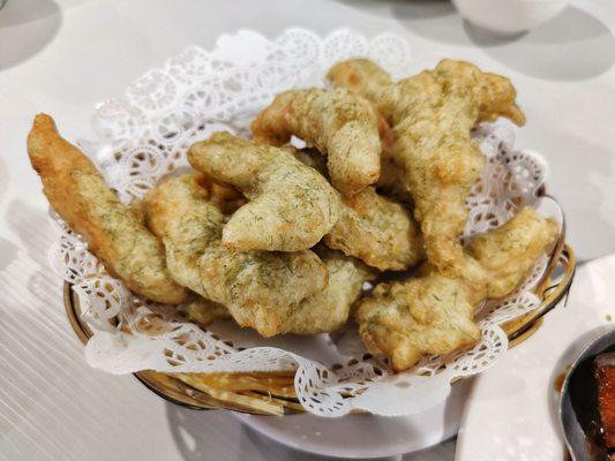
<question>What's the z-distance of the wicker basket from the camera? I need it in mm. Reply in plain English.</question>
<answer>From the viewpoint of this photo, the wicker basket is 317 millimeters away.</answer>
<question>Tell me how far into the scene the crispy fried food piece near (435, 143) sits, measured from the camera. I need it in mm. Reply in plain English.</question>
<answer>The estimated depth of the crispy fried food piece near (435, 143) from the camera is 354 millimeters.</answer>
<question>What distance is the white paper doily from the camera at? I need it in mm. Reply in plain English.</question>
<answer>The depth of the white paper doily is 422 millimeters.</answer>
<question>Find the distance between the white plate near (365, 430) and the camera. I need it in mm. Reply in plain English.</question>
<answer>The distance from the camera to the white plate near (365, 430) comes out to 348 millimeters.</answer>
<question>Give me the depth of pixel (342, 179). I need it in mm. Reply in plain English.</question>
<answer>The distance between the lens and pixel (342, 179) is 340 millimeters.</answer>
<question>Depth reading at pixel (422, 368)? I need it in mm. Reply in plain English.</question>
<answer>Pixel (422, 368) has a depth from the camera of 332 millimeters.</answer>
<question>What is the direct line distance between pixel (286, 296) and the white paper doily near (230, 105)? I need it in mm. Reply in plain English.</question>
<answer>From pixel (286, 296) to the white paper doily near (230, 105) it is 137 millimeters.</answer>
